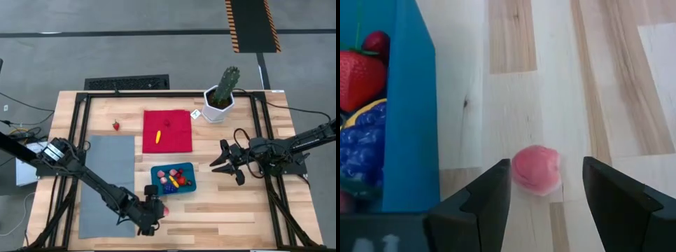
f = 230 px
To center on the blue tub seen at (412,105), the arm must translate left.
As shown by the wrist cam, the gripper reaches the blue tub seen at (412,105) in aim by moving up.
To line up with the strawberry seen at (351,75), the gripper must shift left.
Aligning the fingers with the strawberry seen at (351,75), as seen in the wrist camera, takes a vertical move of 3.7 cm up.
